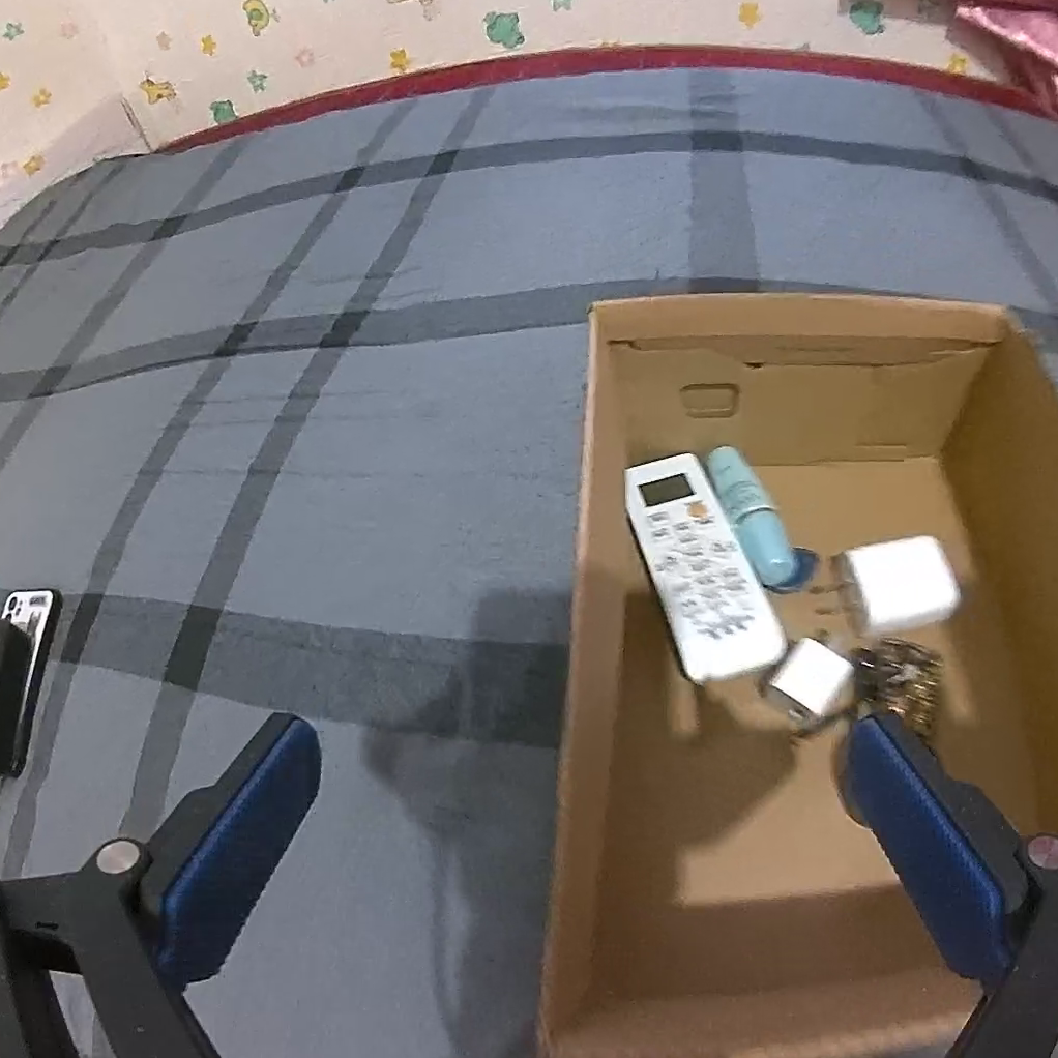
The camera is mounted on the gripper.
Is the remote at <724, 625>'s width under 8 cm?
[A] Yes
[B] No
A
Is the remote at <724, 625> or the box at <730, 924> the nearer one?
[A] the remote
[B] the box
B
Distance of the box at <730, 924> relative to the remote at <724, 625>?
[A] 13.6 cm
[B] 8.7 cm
A
